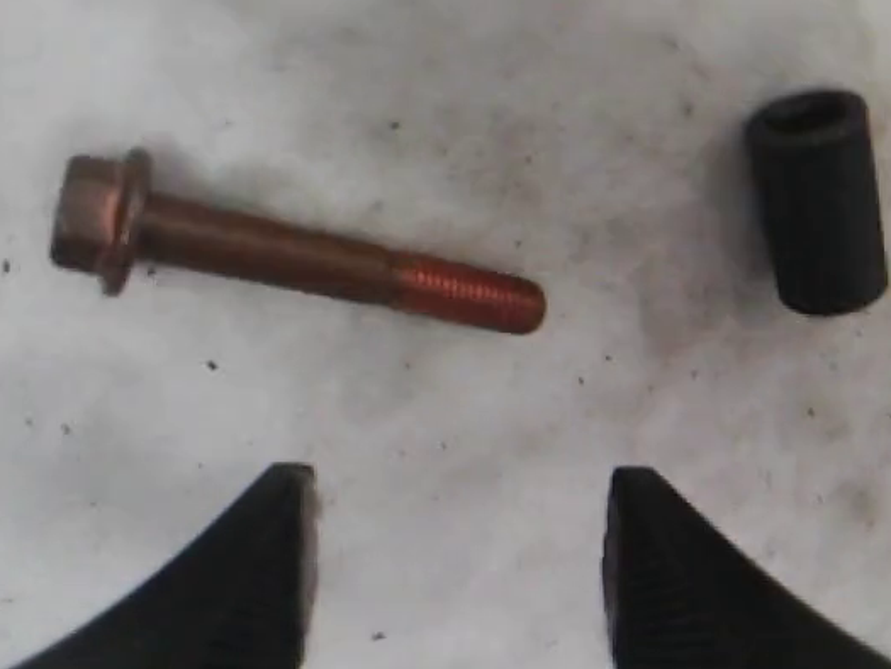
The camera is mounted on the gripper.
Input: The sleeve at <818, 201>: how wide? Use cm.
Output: Probably around 1.9 cm.
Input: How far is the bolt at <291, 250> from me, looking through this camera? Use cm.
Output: It's 12.2 cm away.
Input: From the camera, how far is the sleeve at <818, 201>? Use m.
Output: Maybe 0.135 m.
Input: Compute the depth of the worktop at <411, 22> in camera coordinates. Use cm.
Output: It's roughly 12.0 cm from the lens.
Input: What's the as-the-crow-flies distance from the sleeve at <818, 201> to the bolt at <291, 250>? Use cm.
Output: That's roughly 8.3 cm.
